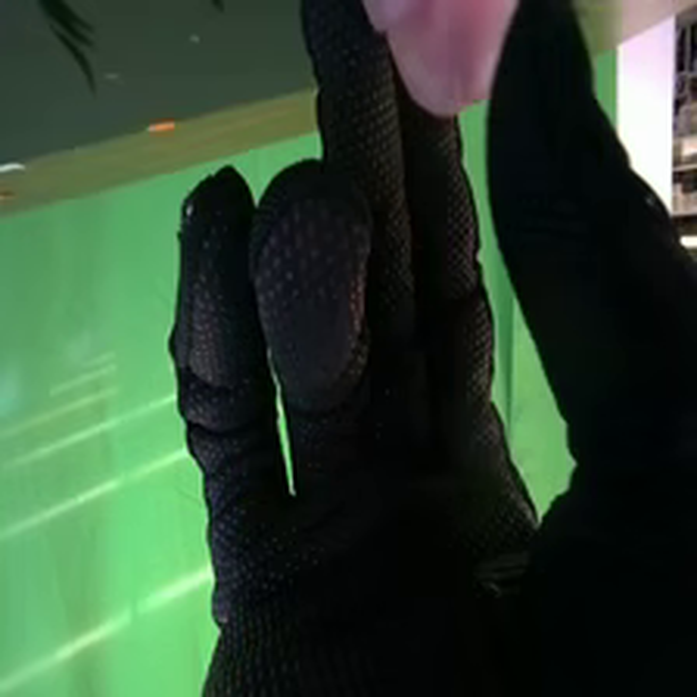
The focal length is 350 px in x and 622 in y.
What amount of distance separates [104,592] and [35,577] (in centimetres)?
11.9

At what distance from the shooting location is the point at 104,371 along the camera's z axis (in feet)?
2.332

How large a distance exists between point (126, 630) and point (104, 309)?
39.8cm

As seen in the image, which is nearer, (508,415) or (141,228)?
(141,228)

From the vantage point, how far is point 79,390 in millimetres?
700

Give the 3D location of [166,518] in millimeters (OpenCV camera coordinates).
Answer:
(-412, 216, 776)

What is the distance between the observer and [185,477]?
30.81 inches

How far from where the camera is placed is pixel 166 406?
757mm

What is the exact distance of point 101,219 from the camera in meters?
0.684

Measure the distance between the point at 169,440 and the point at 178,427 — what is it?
24mm

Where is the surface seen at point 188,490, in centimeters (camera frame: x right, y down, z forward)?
(-36.8, 18.3, 78.7)

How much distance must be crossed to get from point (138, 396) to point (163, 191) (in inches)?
9.75

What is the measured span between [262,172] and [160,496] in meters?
0.458

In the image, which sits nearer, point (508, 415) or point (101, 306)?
point (101, 306)

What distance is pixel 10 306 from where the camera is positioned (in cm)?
65.2

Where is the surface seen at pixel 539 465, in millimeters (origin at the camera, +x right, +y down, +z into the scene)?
(548, 196, 1020)

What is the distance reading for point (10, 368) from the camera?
26.00 inches

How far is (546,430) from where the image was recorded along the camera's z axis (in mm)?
1002

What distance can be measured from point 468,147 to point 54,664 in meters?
1.116

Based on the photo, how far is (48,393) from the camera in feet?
2.240
